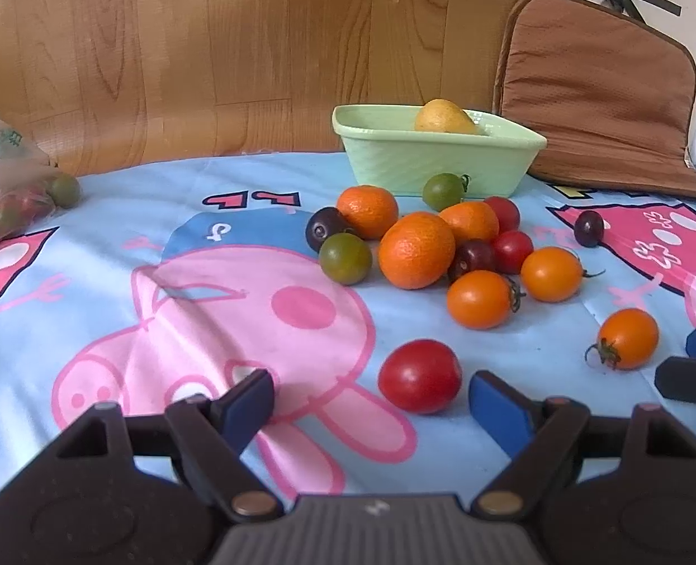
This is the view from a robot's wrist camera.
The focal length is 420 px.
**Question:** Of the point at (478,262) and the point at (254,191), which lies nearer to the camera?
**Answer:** The point at (478,262)

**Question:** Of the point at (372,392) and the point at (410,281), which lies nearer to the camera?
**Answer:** The point at (372,392)

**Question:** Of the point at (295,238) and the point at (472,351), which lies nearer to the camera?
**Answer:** The point at (472,351)

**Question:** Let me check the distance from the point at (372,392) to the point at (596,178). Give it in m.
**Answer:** 0.333 m

